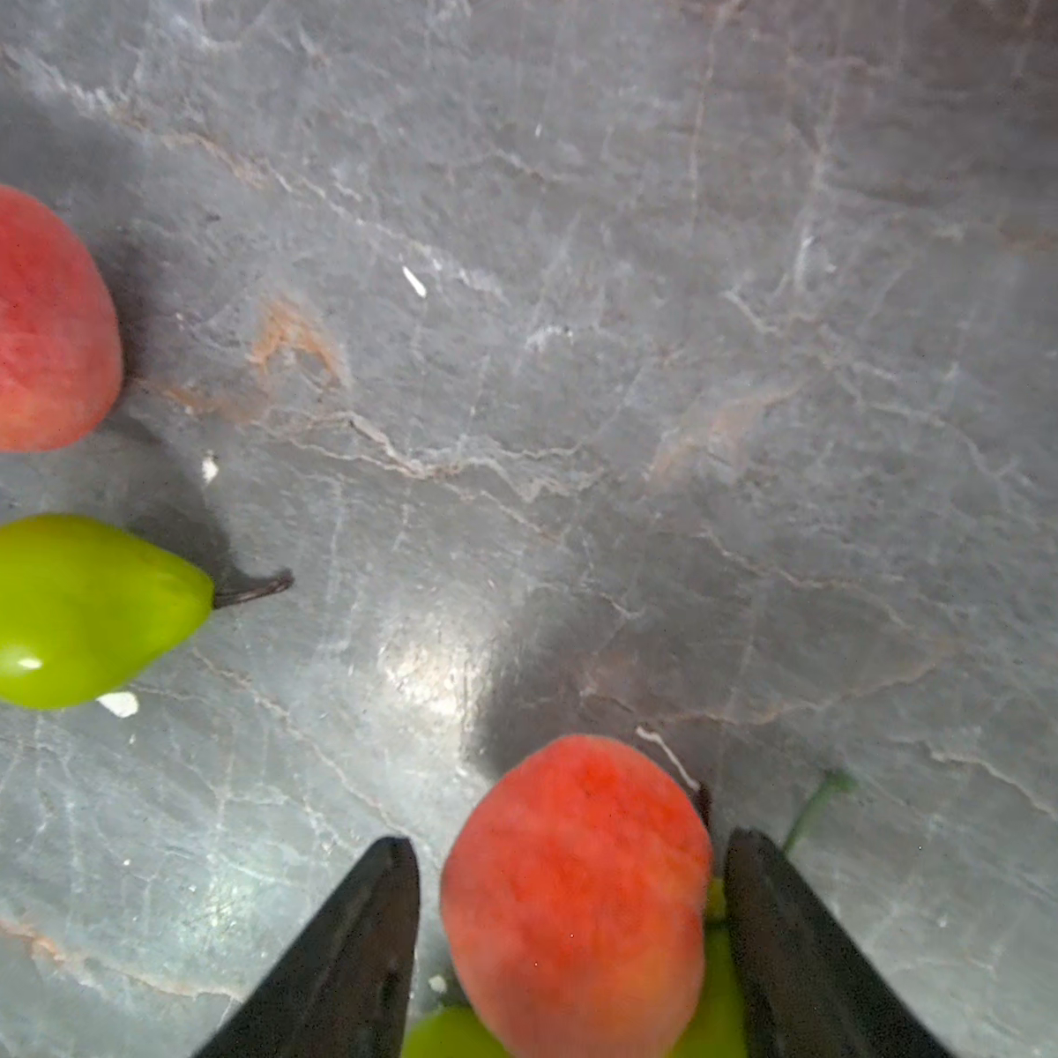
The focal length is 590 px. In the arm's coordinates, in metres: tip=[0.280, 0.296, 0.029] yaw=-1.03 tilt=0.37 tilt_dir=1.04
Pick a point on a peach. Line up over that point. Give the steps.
Peach: at (575, 906)
Spot straight below the gripper: (562, 865)
Gap right in the image ≈ 0.004 m
Gap up in the image ≈ 0.005 m (measured parallel to the ground, though from here the point appears below the landing spot)
Image right, in the arm's axes = (cos(yaw), sin(yaw)) = (cos(-1.03), sin(-1.03)) = (0.515, -0.857)
Image up, in the arm's axes = (-sin(yaw), cos(yaw)) = (0.857, 0.515)
Move = gap right × image right + gap up × image up = 0.004 × (0.515, -0.857) + 0.005 × (0.857, 0.515) = (0.006, -0.001) m
Goal = tip + move = (0.280, 0.296) + (0.006, -0.001) = (0.286, 0.295) m
Length of the move = √(0.006² + (-0.001)²) = 0.006 m
Lined up already (within 0.02 m)? 0.006 < 0.02, so yes
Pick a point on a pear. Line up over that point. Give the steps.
Pear: at (70, 609)
Spot straight below the gripper: (562, 865)
Gap right in the image ≈ -0.079 m
Gap up in the image ≈ 0.037 m
Image right, in the arm's axes = (cos(yaw), sin(yaw)) = (cos(-1.03), sin(-1.03)) = (0.515, -0.857)
Image up, in the arm's axes = (-sin(yaw), cos(yaw)) = (0.857, 0.515)
Move = gap right × image right + gap up × image up = -0.079 × (0.515, -0.857) + 0.037 × (0.857, 0.515) = (-0.009, 0.087) m
Goal = tip + move = (0.280, 0.296) + (-0.009, 0.087) = (0.271, 0.383) m
Length of the move = √((-0.009)² + 0.087²) = 0.087 m
Lined up already (within 0.02 m)? 0.087 ≥ 0.02, so no
